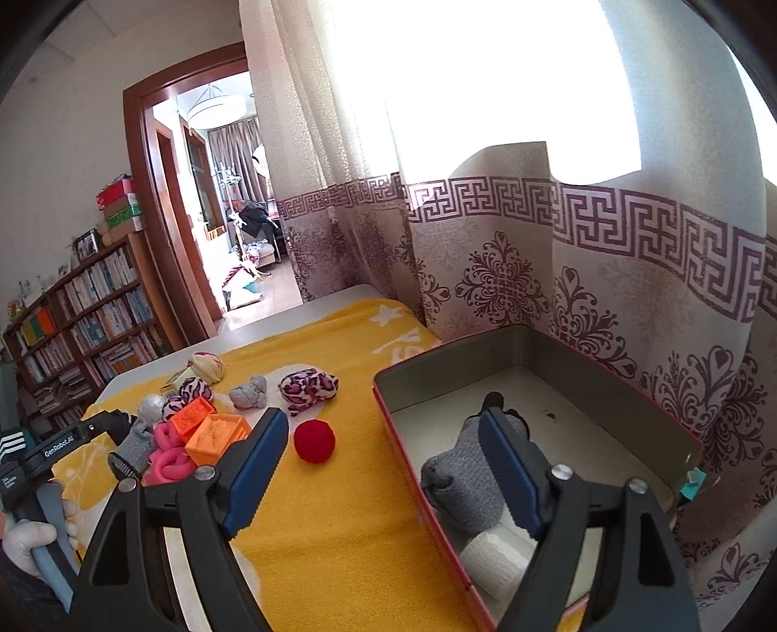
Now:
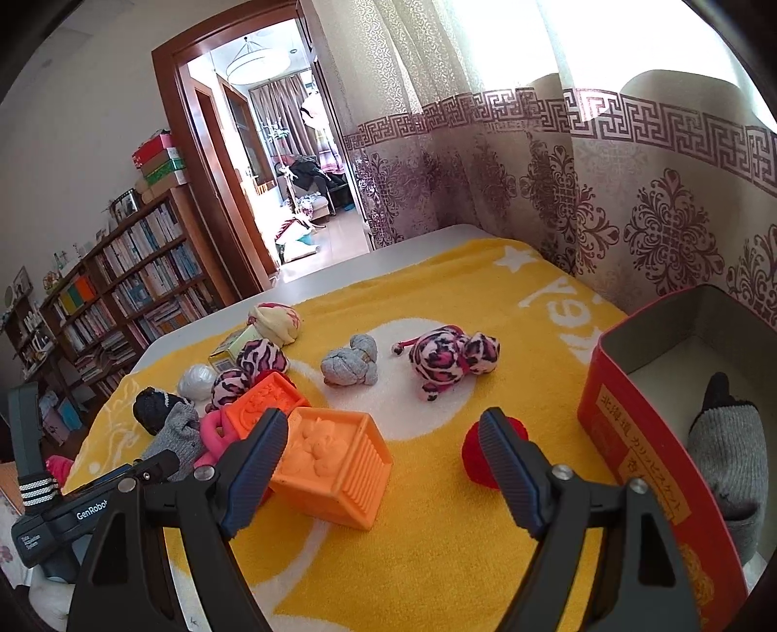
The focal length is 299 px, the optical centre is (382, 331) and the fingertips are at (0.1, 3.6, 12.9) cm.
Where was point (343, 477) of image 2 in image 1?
[224, 445]
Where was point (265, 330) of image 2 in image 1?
[199, 371]
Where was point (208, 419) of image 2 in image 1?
[159, 428]
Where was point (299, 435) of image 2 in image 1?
[208, 428]
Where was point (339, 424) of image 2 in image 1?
[228, 422]
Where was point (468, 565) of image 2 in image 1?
[295, 507]
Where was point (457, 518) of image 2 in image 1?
[292, 481]
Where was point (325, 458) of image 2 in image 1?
[218, 438]
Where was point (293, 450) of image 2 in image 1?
[204, 435]
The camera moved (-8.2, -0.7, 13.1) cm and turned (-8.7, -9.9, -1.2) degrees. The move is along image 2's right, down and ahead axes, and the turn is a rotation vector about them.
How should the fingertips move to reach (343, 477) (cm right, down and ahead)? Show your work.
In image 1: (224, 445)
Lens distortion: too large to triangulate
Estimated depth ~ 13.0 cm
Right of the camera ~ -1.9 cm
Down from the camera ~ 7.0 cm
From the fingertips = (right, down, depth) - fingertips = (-1.9, 7.0, 13.0) - (0.1, 3.6, 12.9) = (-2.0, 3.4, 0.1) cm
Would closing now pinch that exact spot? no
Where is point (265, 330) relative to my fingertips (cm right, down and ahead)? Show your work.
In image 1: (199, 371)
Lens distortion: too large to triangulate
Estimated depth ~ 31.8 cm
Right of the camera ~ -13.1 cm
Down from the camera ~ -0.2 cm
From the fingertips = (right, down, depth) - fingertips = (-13.1, -0.2, 31.8) - (0.1, 3.6, 12.9) = (-13.2, -3.8, 18.9) cm
Would closing now pinch that exact spot? no
